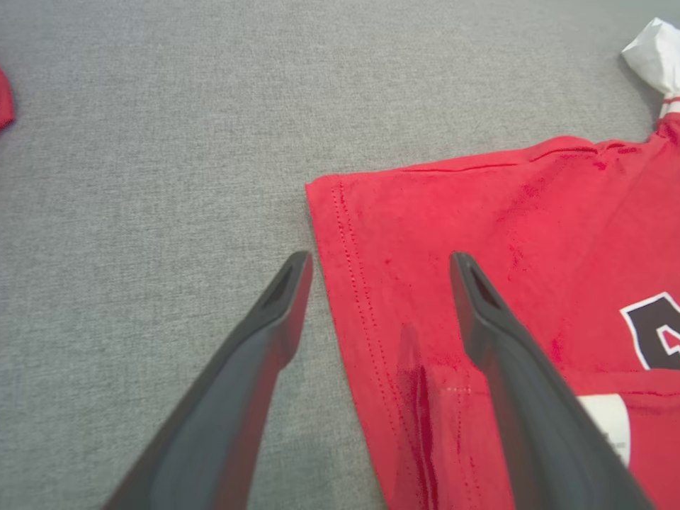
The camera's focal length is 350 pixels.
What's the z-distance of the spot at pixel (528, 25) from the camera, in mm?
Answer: Maybe 273 mm.
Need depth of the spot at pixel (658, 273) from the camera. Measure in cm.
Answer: About 17.2 cm.
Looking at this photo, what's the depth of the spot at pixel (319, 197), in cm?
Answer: The depth is 16.9 cm.
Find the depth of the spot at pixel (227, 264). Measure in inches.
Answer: 6.3 in or so.
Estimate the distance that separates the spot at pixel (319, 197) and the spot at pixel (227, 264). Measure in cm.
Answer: Best guess: 5.3 cm.
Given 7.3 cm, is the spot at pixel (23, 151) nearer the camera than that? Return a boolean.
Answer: False
